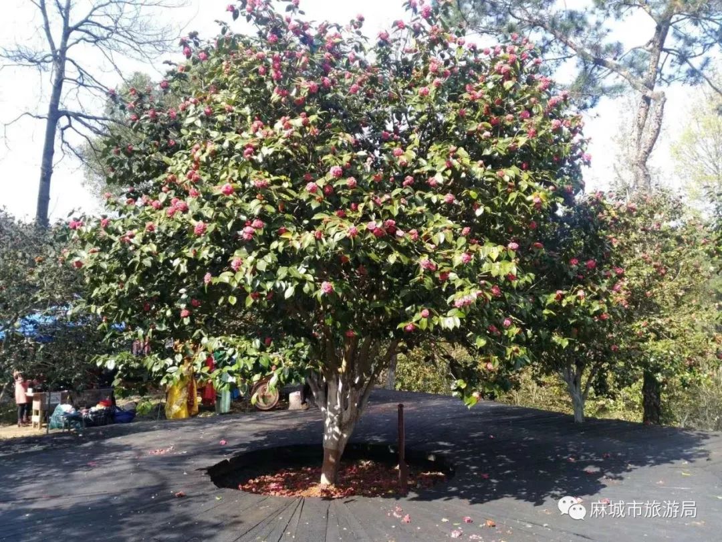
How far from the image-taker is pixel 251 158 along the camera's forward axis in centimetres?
375

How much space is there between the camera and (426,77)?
471 cm

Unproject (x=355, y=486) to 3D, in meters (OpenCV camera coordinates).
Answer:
(-0.05, 1.96, 5.54)

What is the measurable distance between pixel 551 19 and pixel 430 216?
948 centimetres

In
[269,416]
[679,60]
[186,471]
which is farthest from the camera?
[679,60]

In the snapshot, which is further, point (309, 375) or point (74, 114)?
point (74, 114)

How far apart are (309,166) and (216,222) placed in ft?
2.72

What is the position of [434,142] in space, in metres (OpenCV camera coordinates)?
(0.56, -0.98, 4.64)

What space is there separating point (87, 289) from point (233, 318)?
60.7 inches

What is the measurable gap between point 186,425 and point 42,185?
24.0 feet

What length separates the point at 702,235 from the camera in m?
8.30

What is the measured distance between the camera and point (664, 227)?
8117 mm

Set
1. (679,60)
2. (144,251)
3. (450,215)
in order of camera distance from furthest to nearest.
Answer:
1. (679,60)
2. (450,215)
3. (144,251)

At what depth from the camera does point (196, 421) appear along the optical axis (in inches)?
322

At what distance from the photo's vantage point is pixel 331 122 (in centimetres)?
426

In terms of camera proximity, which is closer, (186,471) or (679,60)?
(186,471)

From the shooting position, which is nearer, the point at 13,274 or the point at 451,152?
the point at 451,152

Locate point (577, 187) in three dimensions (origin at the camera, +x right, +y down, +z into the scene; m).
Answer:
(1.81, -0.70, 5.08)

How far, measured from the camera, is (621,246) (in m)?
7.58

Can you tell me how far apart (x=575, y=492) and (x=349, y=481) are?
210cm

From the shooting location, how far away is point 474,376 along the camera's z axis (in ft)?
14.2

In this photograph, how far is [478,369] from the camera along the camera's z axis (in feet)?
14.5

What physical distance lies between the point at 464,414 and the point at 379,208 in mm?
5148
